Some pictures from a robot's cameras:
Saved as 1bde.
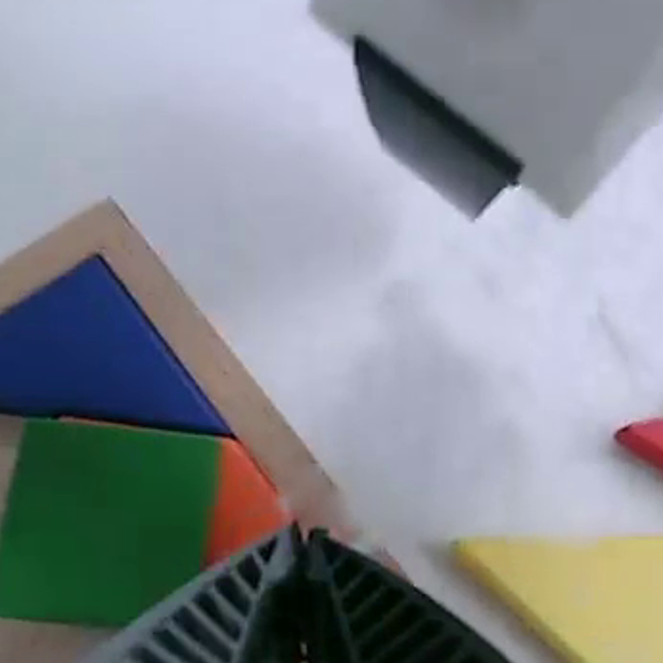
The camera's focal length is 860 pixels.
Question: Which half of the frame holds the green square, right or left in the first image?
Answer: left

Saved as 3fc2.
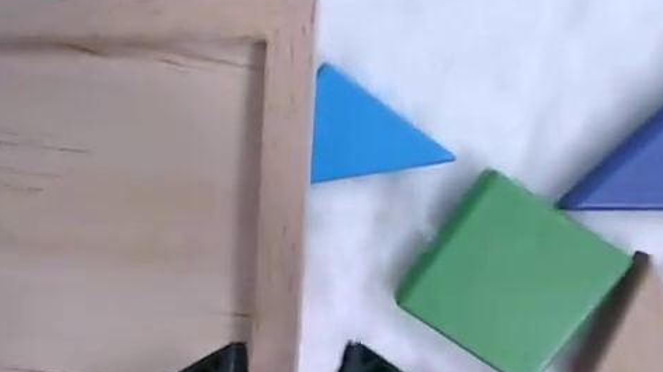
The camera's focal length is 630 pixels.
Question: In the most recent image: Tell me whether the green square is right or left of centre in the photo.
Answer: right

